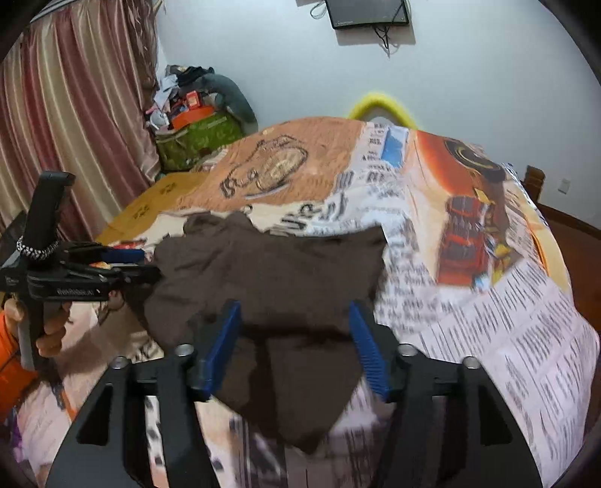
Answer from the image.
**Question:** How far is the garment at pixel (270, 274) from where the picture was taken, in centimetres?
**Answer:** Approx. 15.3 centimetres

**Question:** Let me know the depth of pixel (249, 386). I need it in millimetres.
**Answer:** Approx. 124 millimetres

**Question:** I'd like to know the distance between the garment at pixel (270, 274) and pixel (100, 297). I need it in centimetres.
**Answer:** Approx. 14.1 centimetres

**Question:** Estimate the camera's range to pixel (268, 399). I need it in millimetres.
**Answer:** Approx. 116 millimetres

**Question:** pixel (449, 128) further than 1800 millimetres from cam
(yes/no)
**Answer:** No

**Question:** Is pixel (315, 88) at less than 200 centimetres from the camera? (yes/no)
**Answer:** Yes

